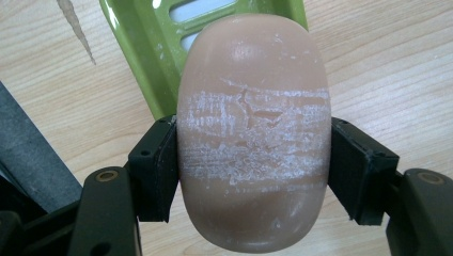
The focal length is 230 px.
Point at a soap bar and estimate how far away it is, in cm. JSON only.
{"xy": [253, 114], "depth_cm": 6.9}
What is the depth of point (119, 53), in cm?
15.7
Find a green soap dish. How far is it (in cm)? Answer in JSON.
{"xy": [156, 26], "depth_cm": 13.8}
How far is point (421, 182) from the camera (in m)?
0.061
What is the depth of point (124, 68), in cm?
16.1
